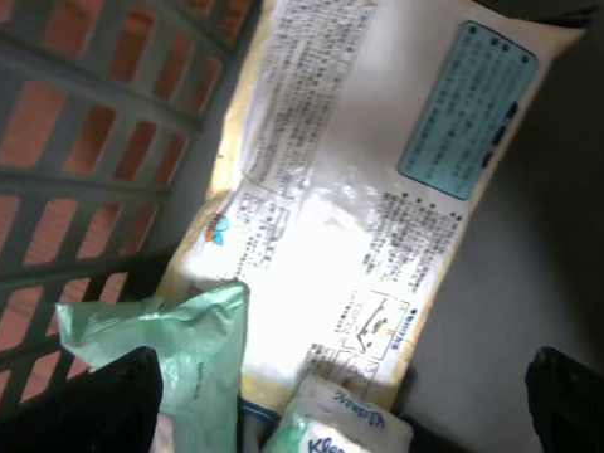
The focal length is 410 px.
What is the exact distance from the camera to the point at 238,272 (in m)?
0.174

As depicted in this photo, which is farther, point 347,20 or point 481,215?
point 481,215

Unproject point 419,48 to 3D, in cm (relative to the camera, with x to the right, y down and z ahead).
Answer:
(4.2, -6.4, 14.2)

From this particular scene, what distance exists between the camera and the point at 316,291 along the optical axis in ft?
0.560

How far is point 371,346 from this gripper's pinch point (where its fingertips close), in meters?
0.088

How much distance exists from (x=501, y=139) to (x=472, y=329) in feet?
0.303

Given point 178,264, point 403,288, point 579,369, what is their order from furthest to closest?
1. point 178,264
2. point 403,288
3. point 579,369

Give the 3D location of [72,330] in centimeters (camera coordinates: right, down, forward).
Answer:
(-9.0, 4.1, 16.9)

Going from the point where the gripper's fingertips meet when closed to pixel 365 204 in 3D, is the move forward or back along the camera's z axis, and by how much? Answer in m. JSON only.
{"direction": "forward", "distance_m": 0.062}

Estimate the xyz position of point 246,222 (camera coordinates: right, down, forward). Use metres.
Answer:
(-0.022, -0.002, 0.168)

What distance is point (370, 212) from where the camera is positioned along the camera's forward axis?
158mm

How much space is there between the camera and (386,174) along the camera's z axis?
153 millimetres

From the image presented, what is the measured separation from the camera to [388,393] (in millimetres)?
185

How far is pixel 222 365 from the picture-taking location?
177mm

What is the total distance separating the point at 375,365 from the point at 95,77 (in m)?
0.154

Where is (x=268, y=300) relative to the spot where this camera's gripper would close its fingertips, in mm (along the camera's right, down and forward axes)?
(-22, -3, 80)

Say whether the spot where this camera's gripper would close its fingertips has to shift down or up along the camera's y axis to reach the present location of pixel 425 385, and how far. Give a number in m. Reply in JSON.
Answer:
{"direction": "down", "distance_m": 0.045}

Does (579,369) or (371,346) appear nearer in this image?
(579,369)

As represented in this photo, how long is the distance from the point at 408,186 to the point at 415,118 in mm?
25

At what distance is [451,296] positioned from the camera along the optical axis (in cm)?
19.1

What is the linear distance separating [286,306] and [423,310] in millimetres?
59

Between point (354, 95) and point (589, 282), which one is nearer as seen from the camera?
point (354, 95)

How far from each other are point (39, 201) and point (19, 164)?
17 mm

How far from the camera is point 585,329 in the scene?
0.583 ft

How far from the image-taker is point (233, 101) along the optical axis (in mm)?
174

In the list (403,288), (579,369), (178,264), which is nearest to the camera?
(579,369)

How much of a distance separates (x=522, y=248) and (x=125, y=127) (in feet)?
0.580
